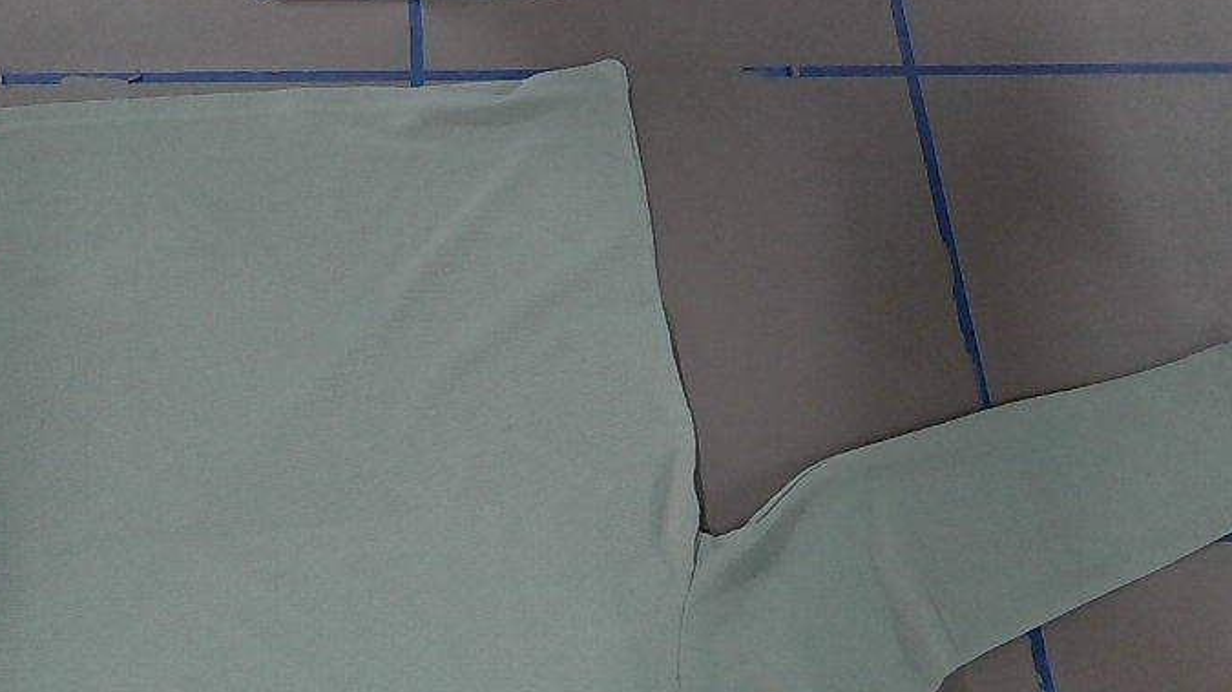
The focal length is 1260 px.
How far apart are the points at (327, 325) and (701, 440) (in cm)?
27.7
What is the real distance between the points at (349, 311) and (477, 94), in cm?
21.0
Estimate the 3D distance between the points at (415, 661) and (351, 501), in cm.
11.8
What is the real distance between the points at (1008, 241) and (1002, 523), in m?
0.232
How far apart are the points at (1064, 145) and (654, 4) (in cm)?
34.7
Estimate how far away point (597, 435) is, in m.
0.874
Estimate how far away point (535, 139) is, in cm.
97.1
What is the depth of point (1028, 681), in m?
0.815
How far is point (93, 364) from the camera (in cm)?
87.8
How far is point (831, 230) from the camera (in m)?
0.959
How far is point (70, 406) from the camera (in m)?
0.864
